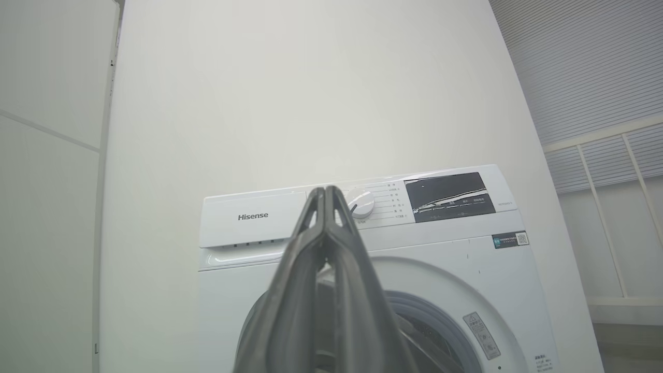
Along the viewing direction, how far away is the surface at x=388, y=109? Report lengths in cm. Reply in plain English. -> Along the camera's viewing axis, the surface at x=388, y=109 is 118.0 cm out.
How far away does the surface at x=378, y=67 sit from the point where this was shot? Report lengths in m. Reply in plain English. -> The surface at x=378, y=67 is at a depth of 1.230 m.
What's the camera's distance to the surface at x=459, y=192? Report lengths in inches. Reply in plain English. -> The range from the camera to the surface at x=459, y=192 is 19.2 in.
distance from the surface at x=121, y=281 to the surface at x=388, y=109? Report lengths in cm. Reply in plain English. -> The vector from the surface at x=121, y=281 to the surface at x=388, y=109 has a length of 132.9 cm.
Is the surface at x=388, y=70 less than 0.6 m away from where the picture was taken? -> no
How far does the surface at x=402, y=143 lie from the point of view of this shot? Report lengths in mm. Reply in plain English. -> The estimated depth of the surface at x=402, y=143 from the camera is 1142 mm.
